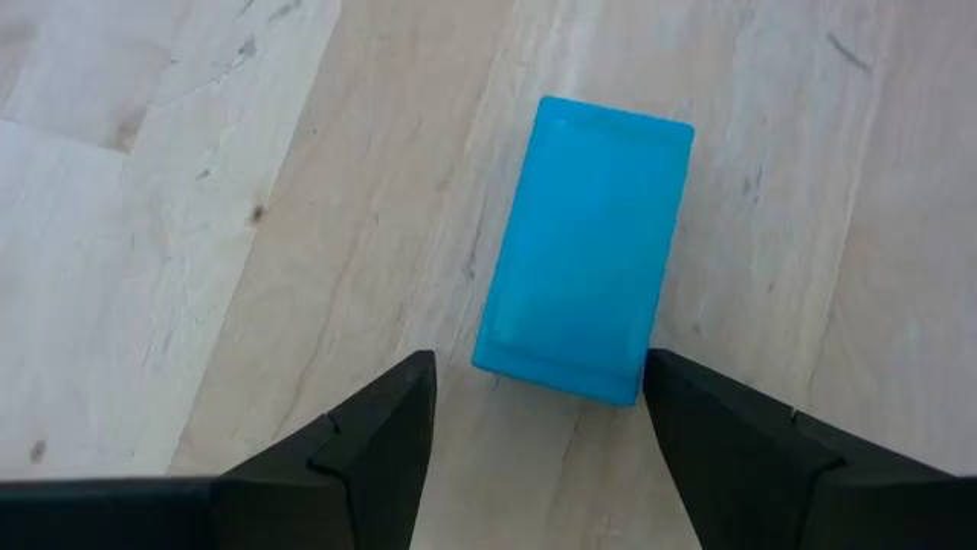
Operator: How far is the blue block from me, looking through this camera? No need to be exact. Don't use digits.
Robot: Four inches.
